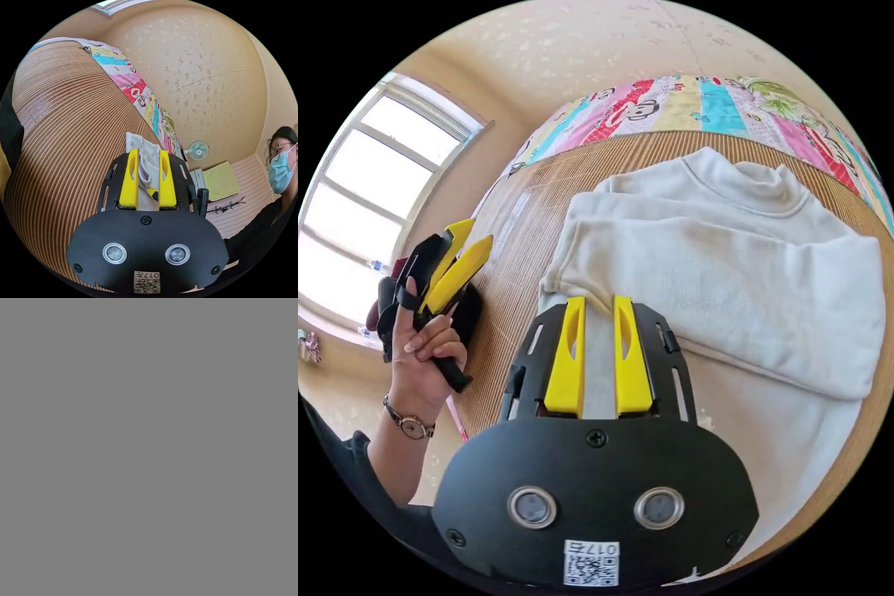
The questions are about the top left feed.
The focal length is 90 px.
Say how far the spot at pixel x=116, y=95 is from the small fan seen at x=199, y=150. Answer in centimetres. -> 148.5 centimetres
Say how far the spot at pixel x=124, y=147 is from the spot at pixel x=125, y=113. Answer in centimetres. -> 17.7 centimetres
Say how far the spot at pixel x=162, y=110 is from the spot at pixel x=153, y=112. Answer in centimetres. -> 48.7 centimetres
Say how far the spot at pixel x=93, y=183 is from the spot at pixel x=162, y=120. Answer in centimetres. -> 105.5 centimetres
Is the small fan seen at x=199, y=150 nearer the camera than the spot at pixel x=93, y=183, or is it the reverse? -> the spot at pixel x=93, y=183
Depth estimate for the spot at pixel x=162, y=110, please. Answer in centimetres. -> 121.1 centimetres
